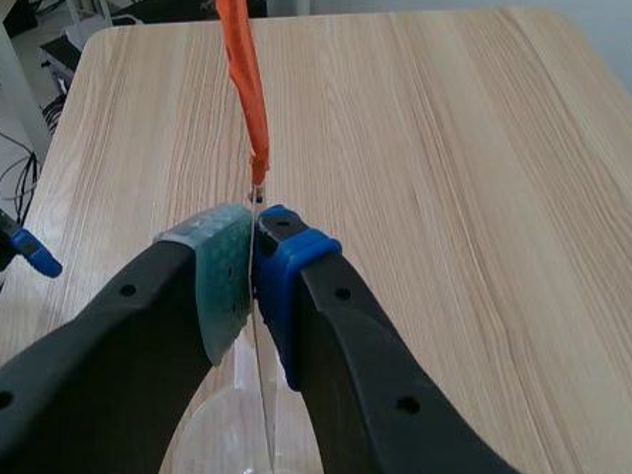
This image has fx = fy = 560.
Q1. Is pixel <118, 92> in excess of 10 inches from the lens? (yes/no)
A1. Yes.

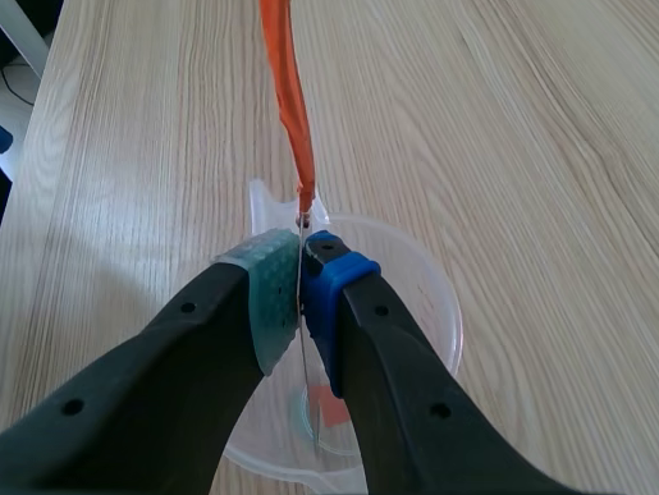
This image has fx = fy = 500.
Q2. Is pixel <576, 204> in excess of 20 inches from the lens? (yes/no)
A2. No.

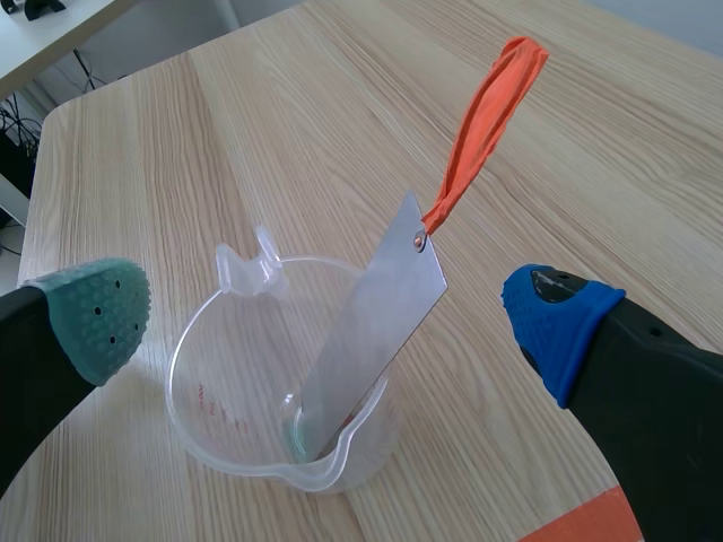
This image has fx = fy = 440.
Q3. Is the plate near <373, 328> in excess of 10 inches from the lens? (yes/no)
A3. No.

